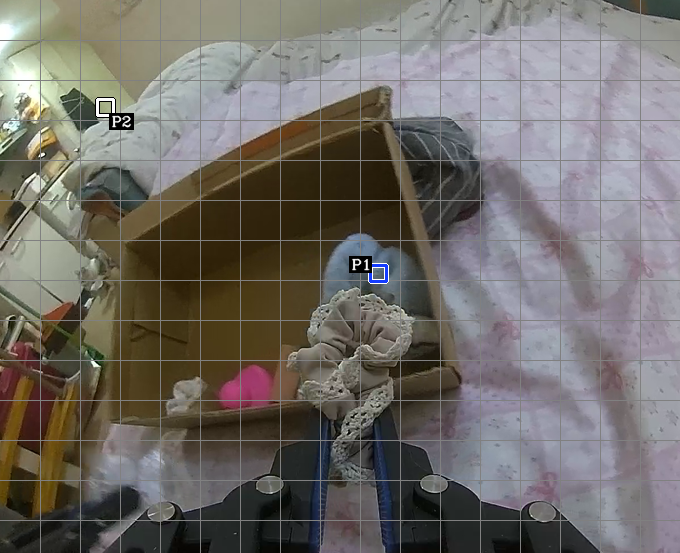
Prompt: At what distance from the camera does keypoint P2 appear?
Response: 263.1 cm

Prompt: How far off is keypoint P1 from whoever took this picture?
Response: 23.5 cm

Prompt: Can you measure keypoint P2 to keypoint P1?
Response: 378.6 cm

